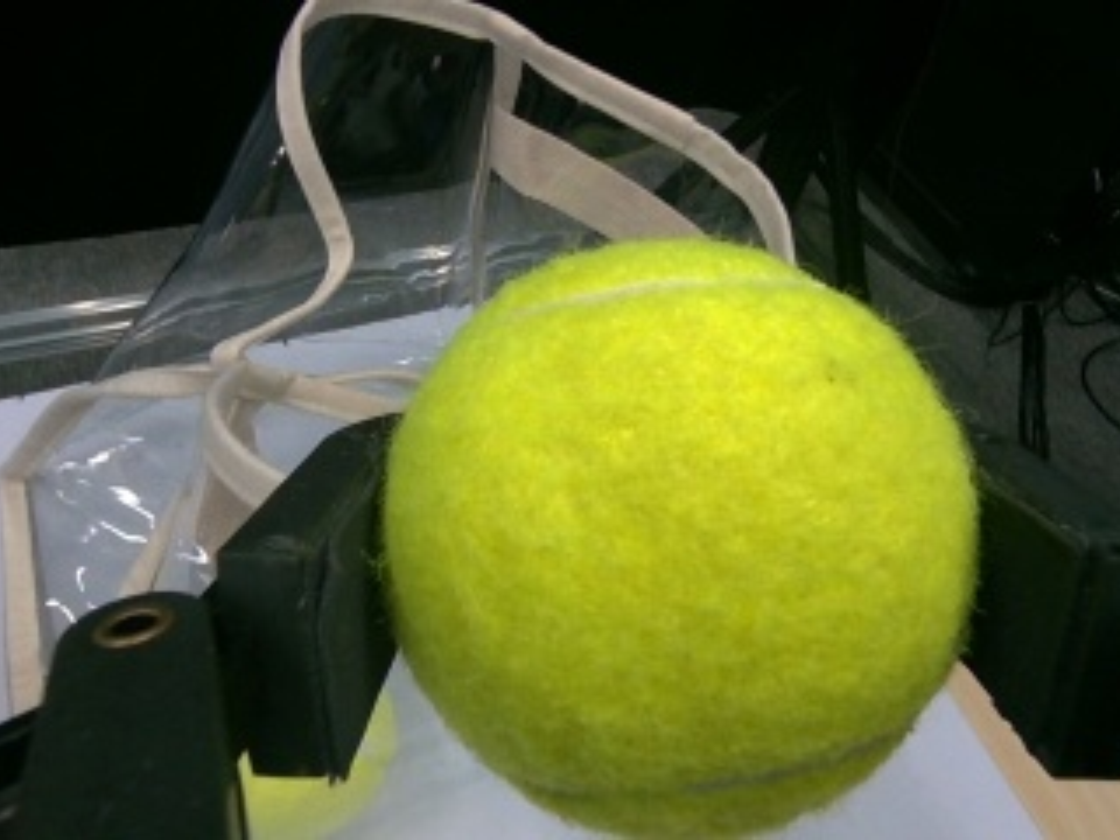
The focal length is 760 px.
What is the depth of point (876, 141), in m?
1.404
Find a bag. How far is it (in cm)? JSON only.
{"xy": [530, 176], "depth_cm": 29.4}
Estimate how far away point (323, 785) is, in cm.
25.2
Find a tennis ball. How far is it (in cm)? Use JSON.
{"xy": [677, 505], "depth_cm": 6.6}
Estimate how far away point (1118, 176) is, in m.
1.467
